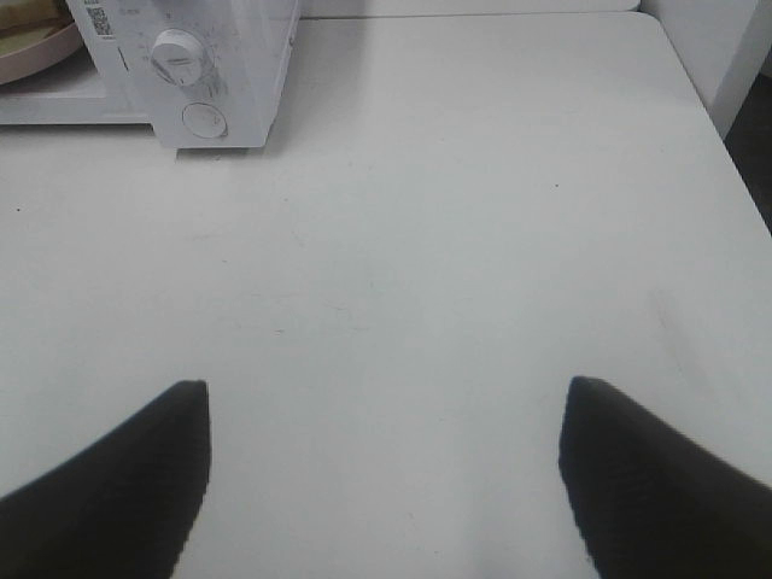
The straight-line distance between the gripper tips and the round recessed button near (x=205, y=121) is seventeen inches.
